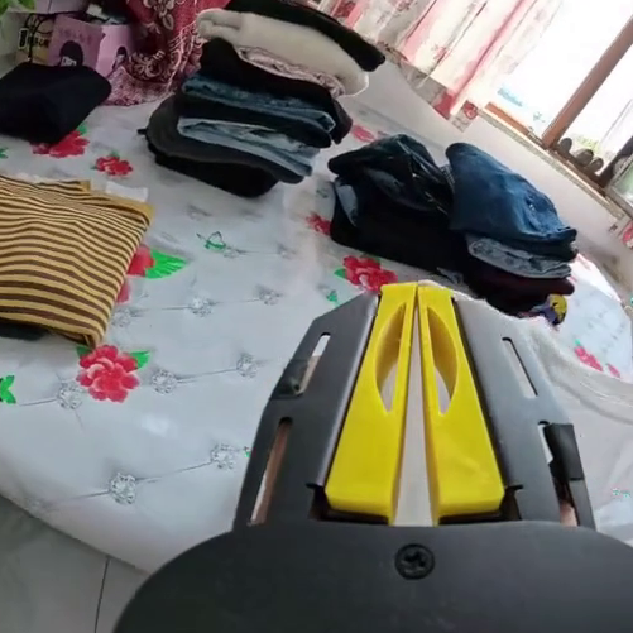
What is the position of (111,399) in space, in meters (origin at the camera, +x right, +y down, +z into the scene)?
(-0.272, 0.108, 0.433)

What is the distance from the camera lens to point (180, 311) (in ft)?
1.875

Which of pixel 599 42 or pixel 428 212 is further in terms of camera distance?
pixel 599 42

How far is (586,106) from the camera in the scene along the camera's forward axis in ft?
5.676

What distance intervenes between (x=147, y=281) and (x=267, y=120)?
42.9cm

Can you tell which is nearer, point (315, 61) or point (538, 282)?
point (315, 61)

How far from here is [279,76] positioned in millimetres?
689

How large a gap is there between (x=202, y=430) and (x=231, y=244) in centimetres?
39.7

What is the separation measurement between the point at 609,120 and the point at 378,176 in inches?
95.22

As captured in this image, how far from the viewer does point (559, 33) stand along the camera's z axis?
1483 millimetres

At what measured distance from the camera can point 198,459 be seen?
426mm

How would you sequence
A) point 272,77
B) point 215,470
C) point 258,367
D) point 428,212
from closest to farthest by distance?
1. point 215,470
2. point 258,367
3. point 272,77
4. point 428,212

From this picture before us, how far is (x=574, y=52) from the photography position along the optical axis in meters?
1.531

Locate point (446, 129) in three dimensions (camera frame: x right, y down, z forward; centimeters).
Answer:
(74.3, -114.6, 187.0)

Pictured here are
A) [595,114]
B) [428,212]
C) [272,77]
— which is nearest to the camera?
[272,77]

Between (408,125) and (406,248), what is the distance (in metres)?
1.436

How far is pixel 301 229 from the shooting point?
0.865 meters

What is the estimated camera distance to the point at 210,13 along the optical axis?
65.8cm

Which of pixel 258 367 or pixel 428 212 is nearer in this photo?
pixel 258 367

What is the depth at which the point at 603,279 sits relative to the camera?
5.981ft

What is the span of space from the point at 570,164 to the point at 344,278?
2336mm

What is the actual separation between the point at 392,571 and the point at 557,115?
2.807m

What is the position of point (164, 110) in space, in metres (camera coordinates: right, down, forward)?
(-0.369, -0.439, 0.703)
